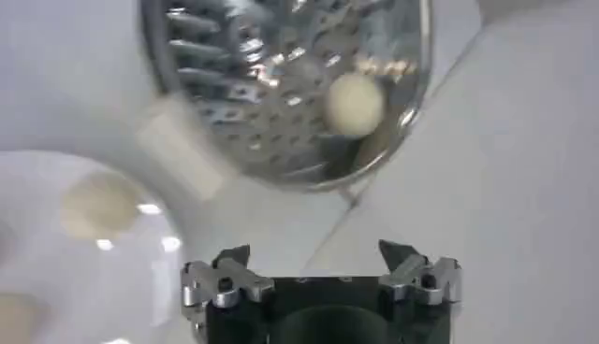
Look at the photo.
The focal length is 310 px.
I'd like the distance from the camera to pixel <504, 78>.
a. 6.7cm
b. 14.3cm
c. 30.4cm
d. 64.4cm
d. 64.4cm
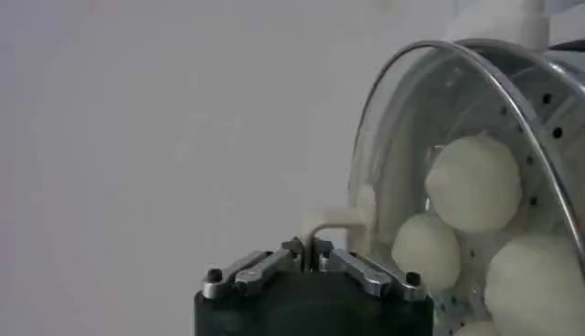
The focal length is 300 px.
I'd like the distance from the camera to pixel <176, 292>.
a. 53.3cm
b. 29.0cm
a. 53.3cm
